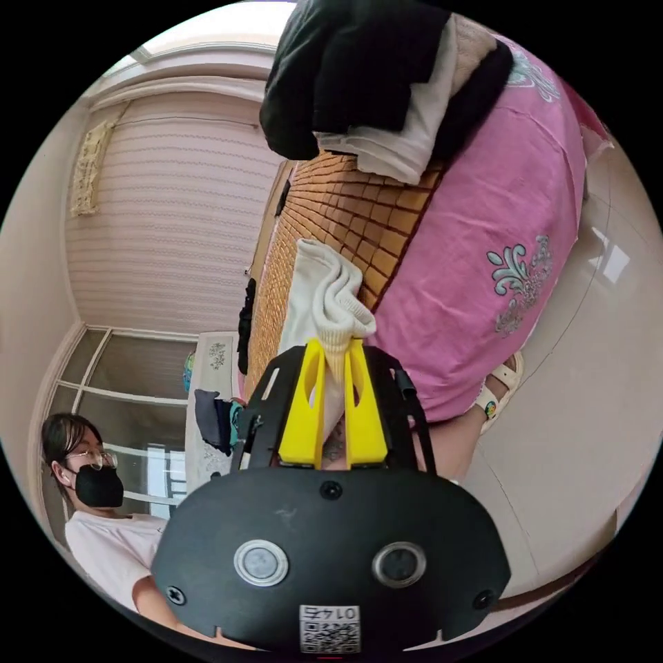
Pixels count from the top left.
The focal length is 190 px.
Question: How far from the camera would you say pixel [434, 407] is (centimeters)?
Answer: Roughly 20.4 cm

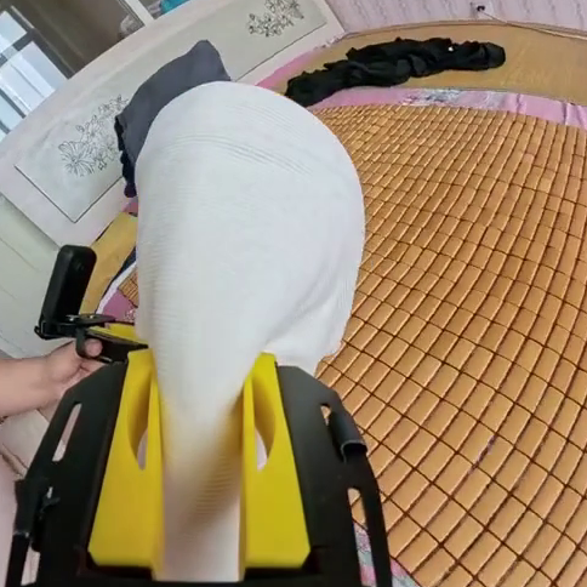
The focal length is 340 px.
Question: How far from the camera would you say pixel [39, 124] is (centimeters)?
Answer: Roughly 96.6 cm

